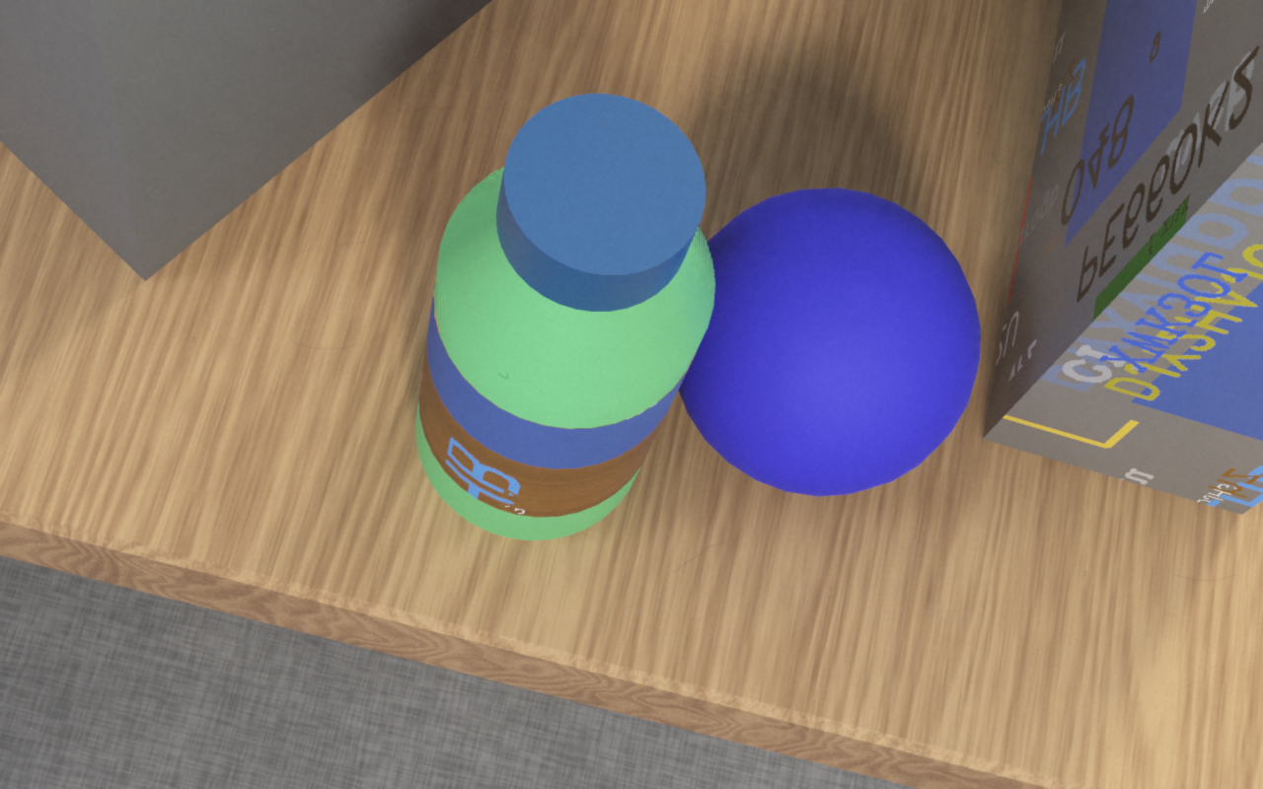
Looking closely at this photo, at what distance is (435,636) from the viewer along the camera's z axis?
0.362 metres

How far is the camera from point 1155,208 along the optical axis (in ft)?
1.035

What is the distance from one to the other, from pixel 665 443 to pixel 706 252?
7.7 centimetres

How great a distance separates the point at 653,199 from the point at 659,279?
1.2 cm

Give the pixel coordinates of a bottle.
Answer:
[563, 318]

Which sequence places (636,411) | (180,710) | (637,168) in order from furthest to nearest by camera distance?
(180,710) → (636,411) → (637,168)

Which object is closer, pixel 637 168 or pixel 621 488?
pixel 637 168

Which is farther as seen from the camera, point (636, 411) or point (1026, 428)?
point (1026, 428)

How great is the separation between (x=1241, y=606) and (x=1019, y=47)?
0.133m

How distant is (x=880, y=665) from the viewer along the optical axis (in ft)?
1.208

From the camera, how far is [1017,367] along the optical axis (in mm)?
377

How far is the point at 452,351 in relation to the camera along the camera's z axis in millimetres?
308

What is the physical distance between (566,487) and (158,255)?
0.097m

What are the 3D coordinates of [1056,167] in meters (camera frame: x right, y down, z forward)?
(0.088, -0.047, 0.393)

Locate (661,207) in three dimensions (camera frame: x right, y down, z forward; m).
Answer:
(0.004, -0.027, 0.278)

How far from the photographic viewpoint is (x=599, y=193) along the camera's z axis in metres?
0.278

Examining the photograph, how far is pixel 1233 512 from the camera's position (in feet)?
1.283

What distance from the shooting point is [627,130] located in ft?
0.926
